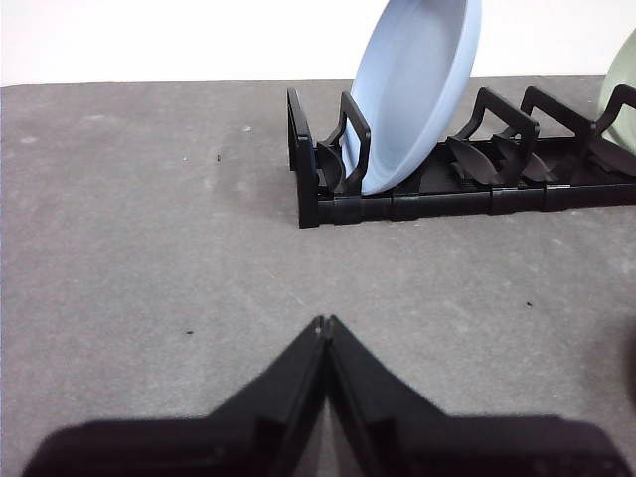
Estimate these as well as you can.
Say the depth of the spot at pixel (x=208, y=240). (in centimeters)
approx. 35.1 centimeters
How far away from the viewer does the spot at pixel (x=200, y=412) sit in centimeters?
approx. 23.0 centimeters
How far off is the spot at pixel (x=458, y=174) from whoever took this picture in centimeters?
approx. 43.4 centimeters
Is the gap between the camera and the spot at pixel (x=536, y=232) smaller than 20 centimeters? True or false?
false
Who's closer to the camera, the spot at pixel (x=417, y=420) or the spot at pixel (x=179, y=364)?
the spot at pixel (x=417, y=420)
